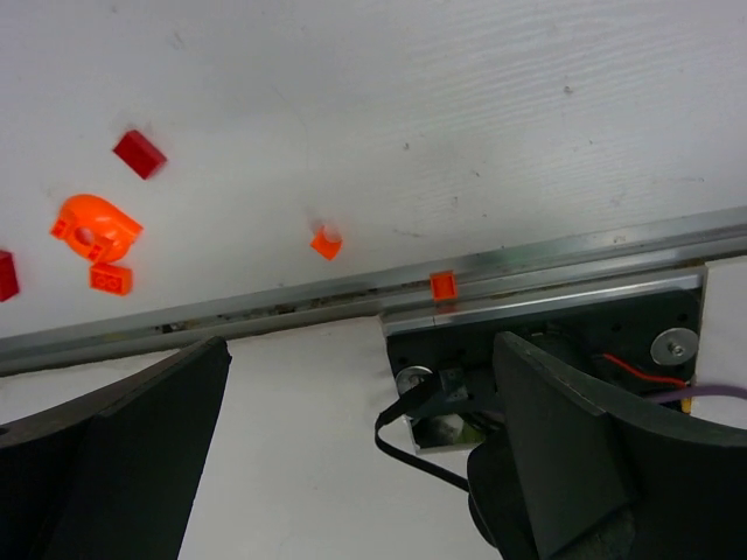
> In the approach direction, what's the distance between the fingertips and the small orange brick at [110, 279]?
roughly 5in
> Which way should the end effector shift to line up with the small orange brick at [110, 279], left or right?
left
